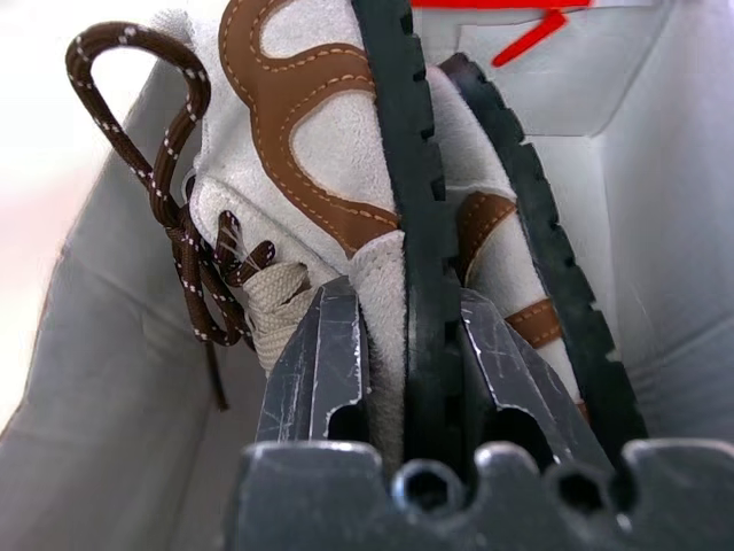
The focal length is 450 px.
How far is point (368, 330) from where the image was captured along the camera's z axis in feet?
0.250

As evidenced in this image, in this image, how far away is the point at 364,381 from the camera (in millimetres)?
62

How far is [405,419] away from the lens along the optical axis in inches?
2.83

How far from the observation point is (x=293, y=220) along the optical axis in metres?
0.101

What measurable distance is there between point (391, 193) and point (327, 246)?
0.022m

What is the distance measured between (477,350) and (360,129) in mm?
48

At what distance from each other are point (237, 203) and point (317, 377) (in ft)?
0.181

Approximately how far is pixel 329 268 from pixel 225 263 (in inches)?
1.10

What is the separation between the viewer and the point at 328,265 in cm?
10.1

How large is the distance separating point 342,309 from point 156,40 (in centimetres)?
6.3

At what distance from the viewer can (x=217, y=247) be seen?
109 millimetres

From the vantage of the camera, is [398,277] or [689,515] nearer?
[689,515]

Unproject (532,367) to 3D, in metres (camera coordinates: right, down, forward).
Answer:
(0.025, 0.014, 0.068)

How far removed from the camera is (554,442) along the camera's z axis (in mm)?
57

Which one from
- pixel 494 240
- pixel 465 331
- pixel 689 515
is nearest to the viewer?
pixel 689 515

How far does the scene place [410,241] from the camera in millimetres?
78

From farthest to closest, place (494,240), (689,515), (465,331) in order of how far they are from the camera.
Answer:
(494,240) > (465,331) > (689,515)

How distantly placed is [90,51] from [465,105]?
85mm

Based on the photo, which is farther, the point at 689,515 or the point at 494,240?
the point at 494,240

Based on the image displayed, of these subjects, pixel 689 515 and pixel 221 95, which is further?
pixel 221 95

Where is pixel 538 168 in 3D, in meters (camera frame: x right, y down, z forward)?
(0.046, -0.029, 0.120)

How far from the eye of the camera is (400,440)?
72 millimetres

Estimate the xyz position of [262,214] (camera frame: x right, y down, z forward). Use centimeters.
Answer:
(-2.3, -1.5, 10.4)
